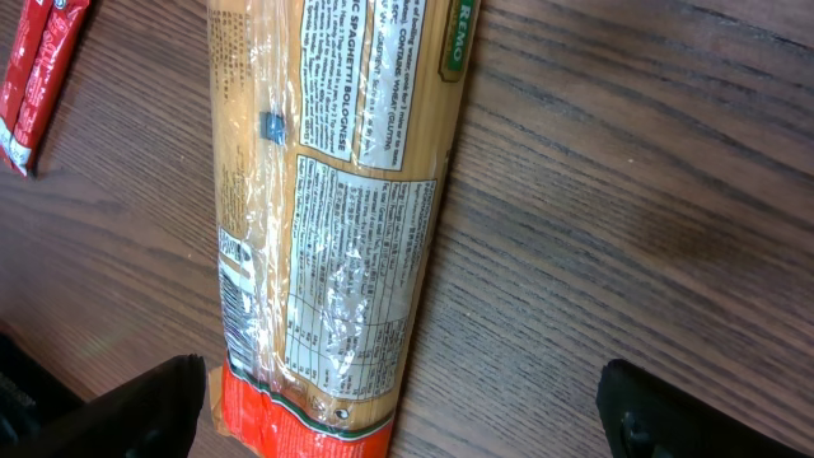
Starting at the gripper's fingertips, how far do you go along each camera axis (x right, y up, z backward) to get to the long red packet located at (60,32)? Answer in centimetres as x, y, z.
(-15.0, 12.0, -8.4)

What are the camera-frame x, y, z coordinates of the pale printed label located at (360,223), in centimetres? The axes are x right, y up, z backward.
(-1.2, 0.1, -11.7)

